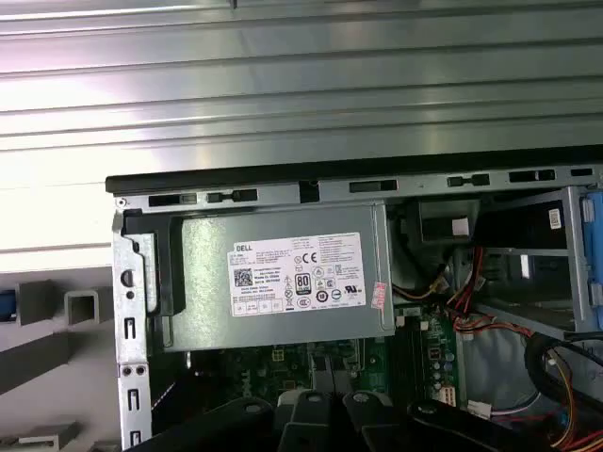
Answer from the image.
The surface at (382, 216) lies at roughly 0.218 m from the camera.
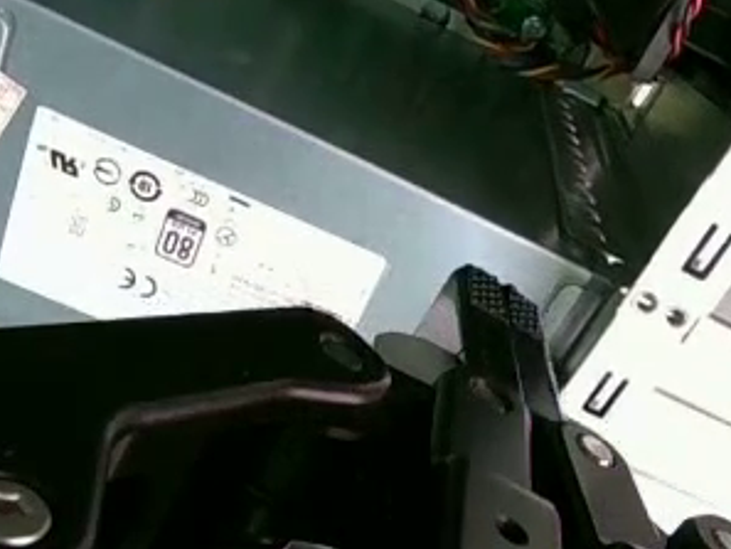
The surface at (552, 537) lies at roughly 0.094 m from the camera.
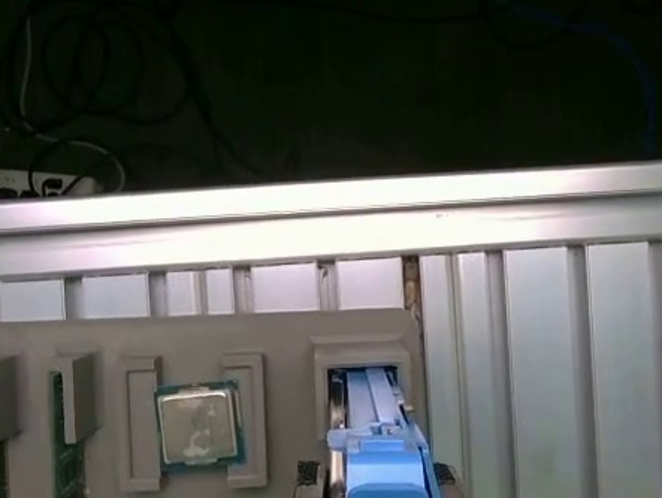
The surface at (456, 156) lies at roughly 1.112 m from the camera.
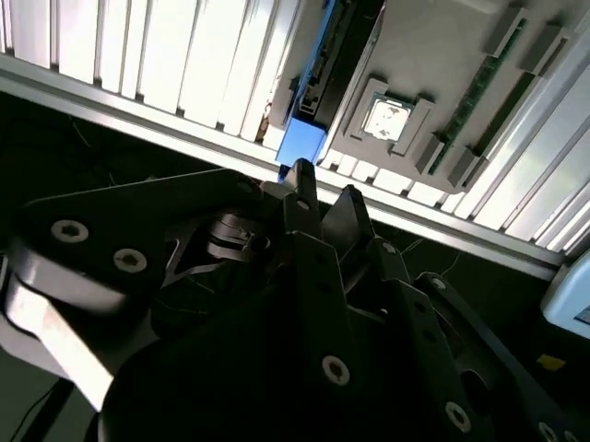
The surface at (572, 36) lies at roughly 0.278 m from the camera.
